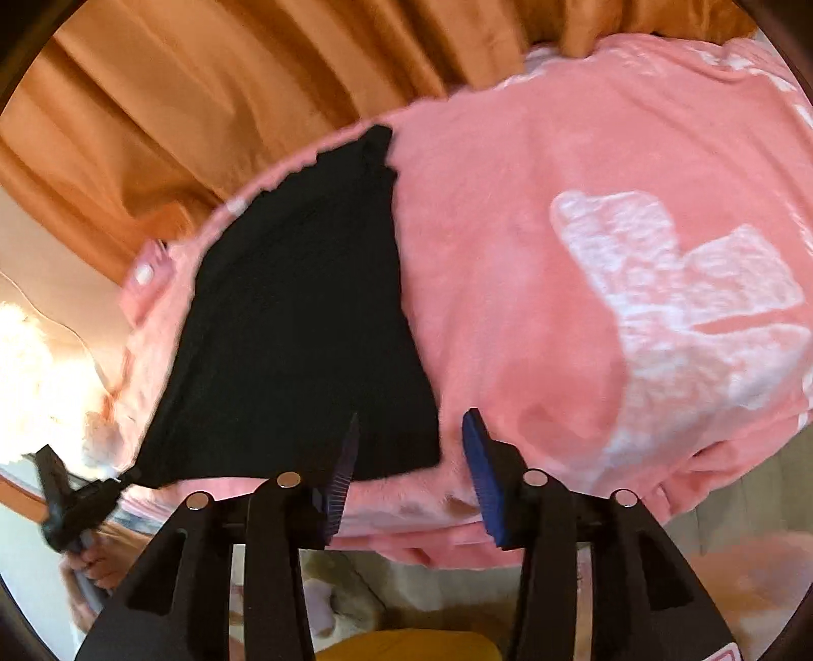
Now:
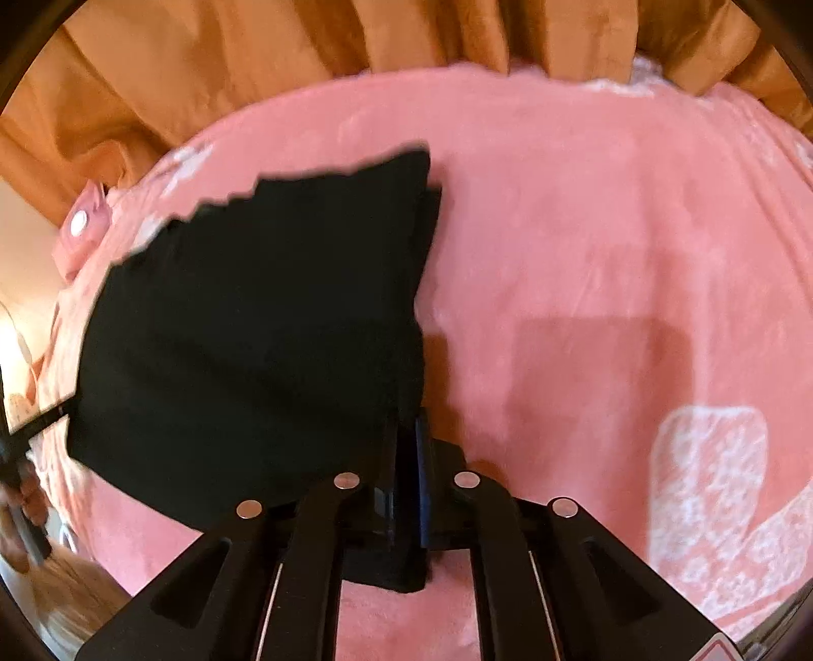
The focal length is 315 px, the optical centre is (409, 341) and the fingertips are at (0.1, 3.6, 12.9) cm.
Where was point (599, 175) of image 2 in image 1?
[500, 133]
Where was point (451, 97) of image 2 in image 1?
[412, 121]
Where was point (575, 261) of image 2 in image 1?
[485, 177]
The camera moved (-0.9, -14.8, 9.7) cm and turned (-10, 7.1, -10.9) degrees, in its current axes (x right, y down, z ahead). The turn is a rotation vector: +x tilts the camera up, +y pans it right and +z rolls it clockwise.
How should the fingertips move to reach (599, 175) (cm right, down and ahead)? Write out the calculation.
Same point in image 1: (500, 133)
Lens distortion: too large to triangulate
Depth by eye ≈ 15.3 cm
Right of the camera ≈ 12.2 cm
Down from the camera ≈ -10.6 cm
From the fingertips = (right, down, depth) - fingertips = (12.2, -10.6, 15.3) - (0.1, 3.6, 12.9) = (12.1, -14.2, 2.4) cm
Would the fingertips close on that exact spot? no
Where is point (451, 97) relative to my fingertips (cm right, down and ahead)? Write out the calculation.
Same point in image 1: (412, 121)
Lens distortion: too large to triangulate
Depth by eye ≈ 20.3 cm
Right of the camera ≈ 3.6 cm
Down from the camera ≈ -20.4 cm
From the fingertips = (right, down, depth) - fingertips = (3.6, -20.4, 20.3) - (0.1, 3.6, 12.9) = (3.5, -24.0, 7.4) cm
Would the fingertips close on that exact spot? no
